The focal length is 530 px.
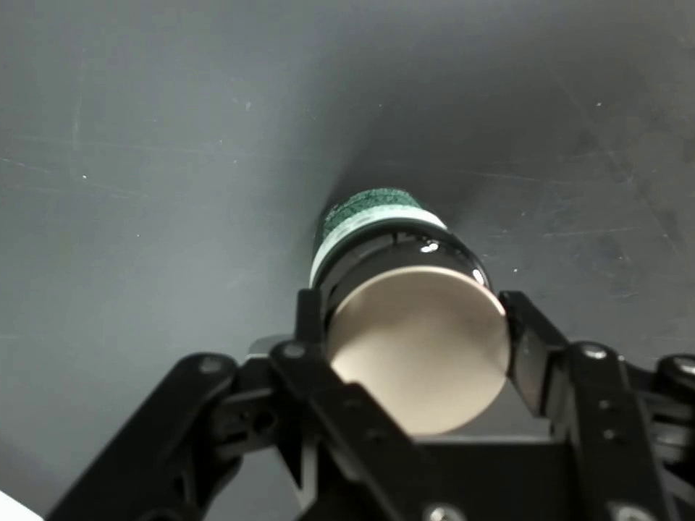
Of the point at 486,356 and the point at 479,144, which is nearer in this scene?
the point at 486,356

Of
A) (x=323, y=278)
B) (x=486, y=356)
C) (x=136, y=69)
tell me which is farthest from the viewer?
(x=136, y=69)

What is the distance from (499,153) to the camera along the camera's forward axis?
0.860ft

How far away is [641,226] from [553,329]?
0.17 meters

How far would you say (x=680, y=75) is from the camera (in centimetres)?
25.6

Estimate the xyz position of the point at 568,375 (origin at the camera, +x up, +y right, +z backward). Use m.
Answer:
(-0.024, 0.047, -0.116)

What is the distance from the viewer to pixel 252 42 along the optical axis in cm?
24.2

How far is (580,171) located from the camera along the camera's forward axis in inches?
10.52

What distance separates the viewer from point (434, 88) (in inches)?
9.92

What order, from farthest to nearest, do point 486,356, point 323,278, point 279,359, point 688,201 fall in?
point 688,201, point 323,278, point 486,356, point 279,359

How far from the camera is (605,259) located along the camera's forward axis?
0.28 metres

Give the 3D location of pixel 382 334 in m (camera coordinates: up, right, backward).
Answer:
(-0.021, 0.010, -0.154)

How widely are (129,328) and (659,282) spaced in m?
0.28

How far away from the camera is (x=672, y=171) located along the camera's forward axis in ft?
0.88

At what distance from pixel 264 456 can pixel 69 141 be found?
20.2 cm

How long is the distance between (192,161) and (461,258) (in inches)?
5.98

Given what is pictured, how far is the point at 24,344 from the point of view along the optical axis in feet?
0.93

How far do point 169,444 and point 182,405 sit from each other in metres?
0.01

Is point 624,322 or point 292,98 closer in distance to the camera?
point 292,98

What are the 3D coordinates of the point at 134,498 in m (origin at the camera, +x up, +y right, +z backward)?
(-0.036, -0.032, -0.078)

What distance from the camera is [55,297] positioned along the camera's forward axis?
276 mm

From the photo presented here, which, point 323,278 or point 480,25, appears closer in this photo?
point 323,278

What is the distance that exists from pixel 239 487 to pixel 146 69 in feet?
0.79
